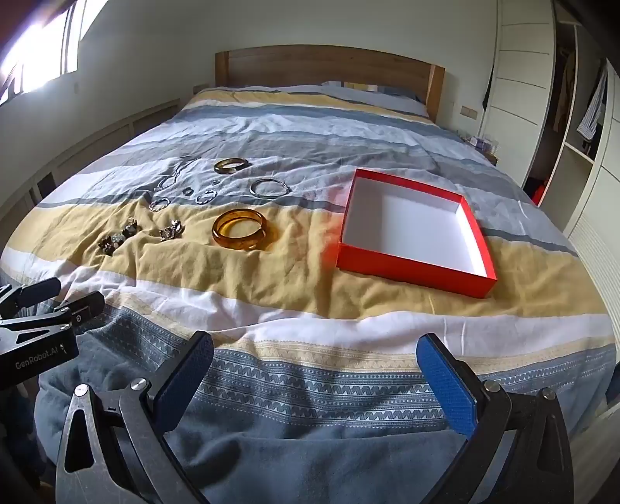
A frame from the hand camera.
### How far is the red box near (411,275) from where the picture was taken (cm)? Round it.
About 25 cm.

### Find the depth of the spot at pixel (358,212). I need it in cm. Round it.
About 36 cm.

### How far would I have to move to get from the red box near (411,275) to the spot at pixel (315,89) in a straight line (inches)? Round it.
About 63 in.

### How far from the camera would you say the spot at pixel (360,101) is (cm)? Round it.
About 131 cm.

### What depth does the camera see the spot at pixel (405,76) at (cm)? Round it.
About 134 cm.

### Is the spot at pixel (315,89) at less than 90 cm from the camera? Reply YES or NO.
NO.

